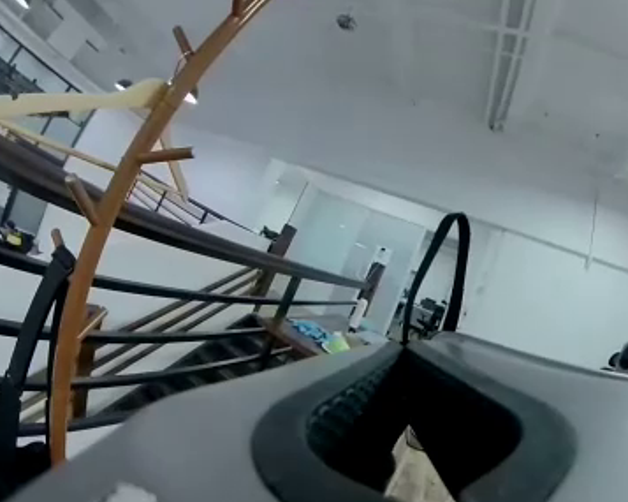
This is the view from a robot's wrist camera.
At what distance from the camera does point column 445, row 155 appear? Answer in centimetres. 268.5 cm
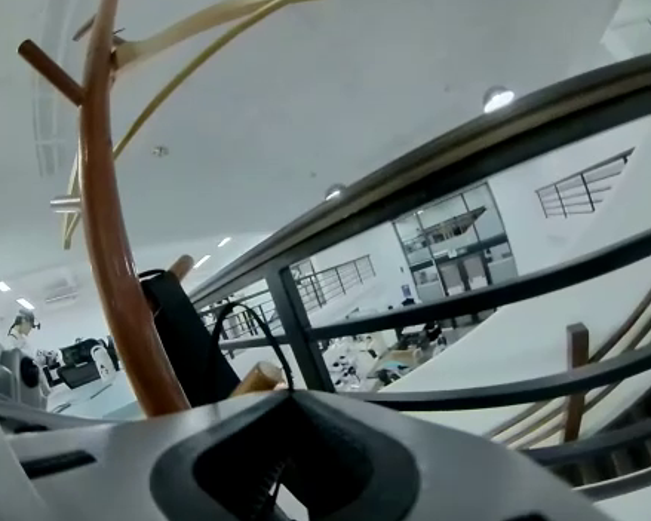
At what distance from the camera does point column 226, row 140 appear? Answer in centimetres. 271.6 cm
